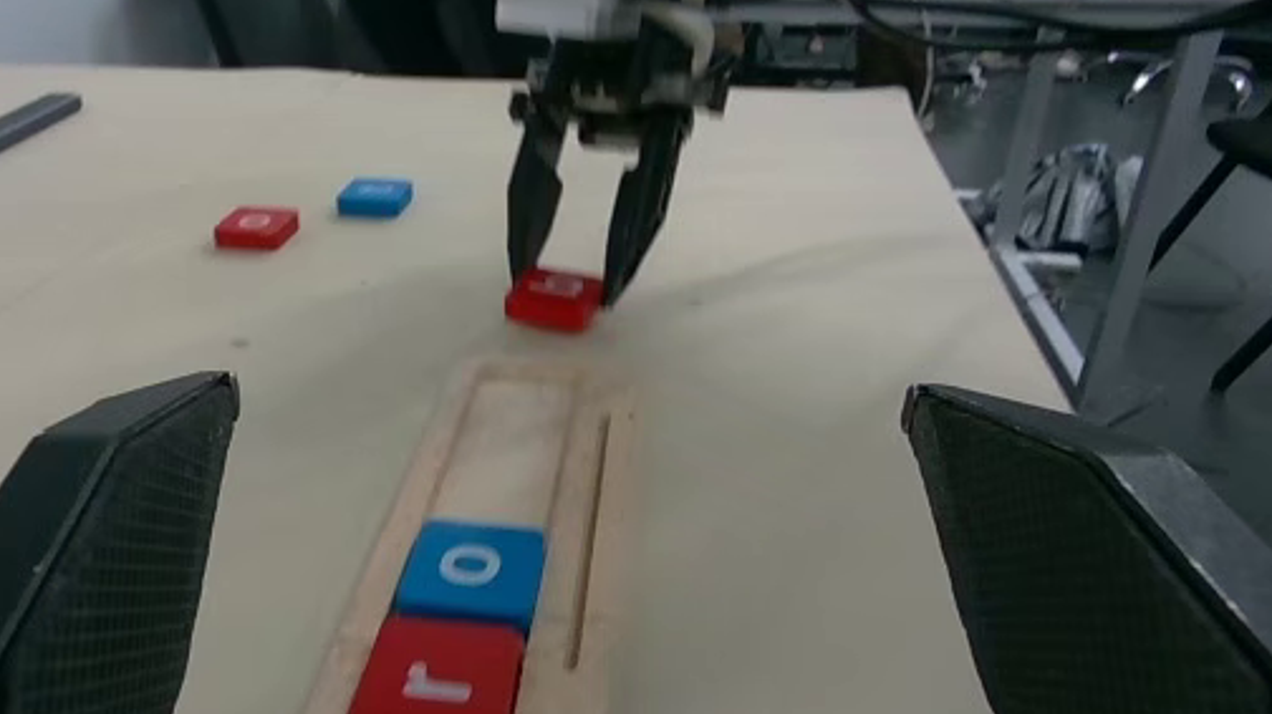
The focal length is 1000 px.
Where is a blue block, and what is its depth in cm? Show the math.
Pixel: (369, 198)
Edge pixels: (337, 197), (410, 201)
Size in pixels = √((410 − 337)² + (201 − 197)²) = 73 px
Actual size ≈ 3.8 cm
Distance = focal length × actual size ÷ size in pixels = 1000 × 3.8 ÷ 73 = 52.1 cm
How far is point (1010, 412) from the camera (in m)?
0.089
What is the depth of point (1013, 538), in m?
0.083
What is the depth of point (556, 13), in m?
0.337
